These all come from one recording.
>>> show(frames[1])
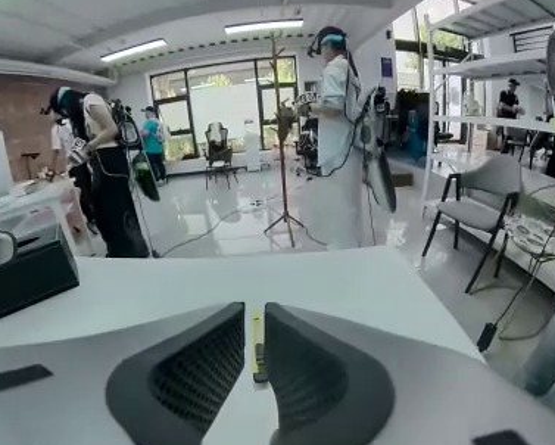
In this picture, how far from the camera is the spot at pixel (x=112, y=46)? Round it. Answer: It's roughly 2.6 m from the lens.
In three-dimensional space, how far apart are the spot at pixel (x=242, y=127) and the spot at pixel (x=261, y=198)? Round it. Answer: Straight line: 2.0 m.
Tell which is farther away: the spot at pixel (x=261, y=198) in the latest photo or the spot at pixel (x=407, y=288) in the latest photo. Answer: My answer is the spot at pixel (x=261, y=198) in the latest photo.
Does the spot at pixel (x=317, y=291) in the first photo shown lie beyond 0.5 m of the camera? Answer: No.
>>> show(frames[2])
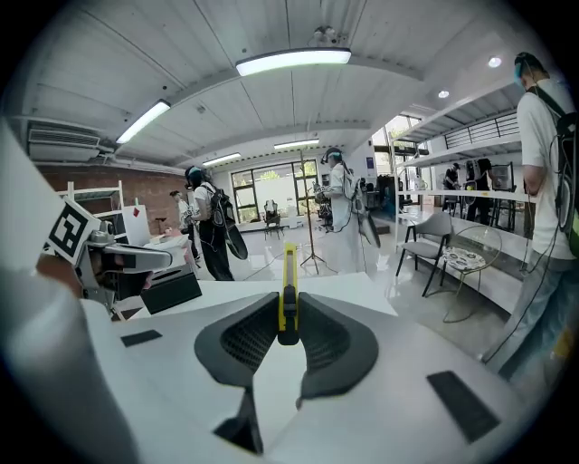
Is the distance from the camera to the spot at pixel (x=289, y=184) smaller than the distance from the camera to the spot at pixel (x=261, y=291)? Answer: No.
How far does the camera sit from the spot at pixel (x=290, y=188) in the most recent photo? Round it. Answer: Maybe 4.2 m.
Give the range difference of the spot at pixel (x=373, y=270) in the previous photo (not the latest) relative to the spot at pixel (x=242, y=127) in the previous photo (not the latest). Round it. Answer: Approximately -3.9 m.
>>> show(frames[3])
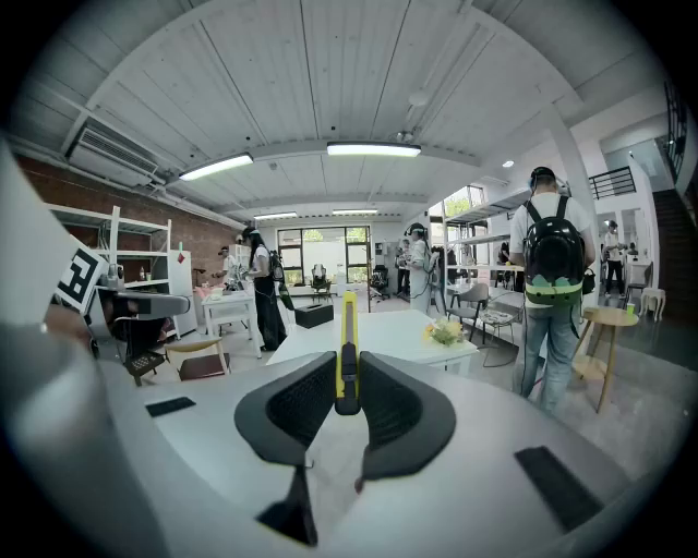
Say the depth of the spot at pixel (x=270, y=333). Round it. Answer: Maybe 1.8 m.
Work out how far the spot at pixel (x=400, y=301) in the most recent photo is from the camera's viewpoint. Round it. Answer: Around 4.4 m.
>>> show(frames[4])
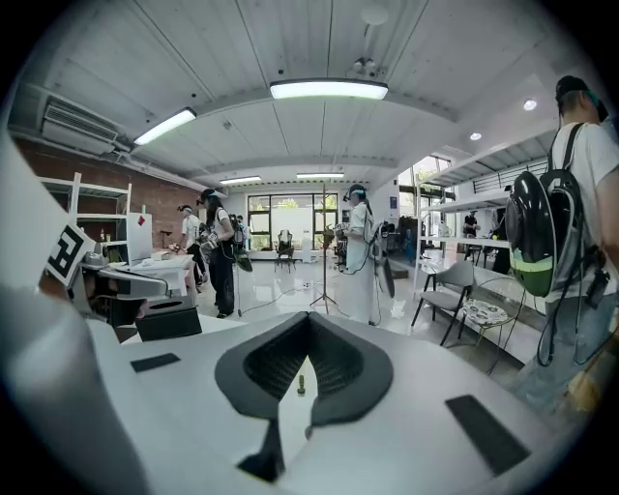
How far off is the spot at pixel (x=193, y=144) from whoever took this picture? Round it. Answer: Approximately 2.0 m.
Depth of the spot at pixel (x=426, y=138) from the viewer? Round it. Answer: That's 1.9 m.
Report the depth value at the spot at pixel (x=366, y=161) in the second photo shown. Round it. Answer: About 4.1 m.
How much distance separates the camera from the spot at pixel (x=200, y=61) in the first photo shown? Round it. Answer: Looks like 3.6 m.
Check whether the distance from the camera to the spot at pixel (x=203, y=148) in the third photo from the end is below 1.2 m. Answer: No.
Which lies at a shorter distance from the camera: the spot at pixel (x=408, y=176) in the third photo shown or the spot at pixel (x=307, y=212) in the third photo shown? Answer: That's the spot at pixel (x=408, y=176) in the third photo shown.
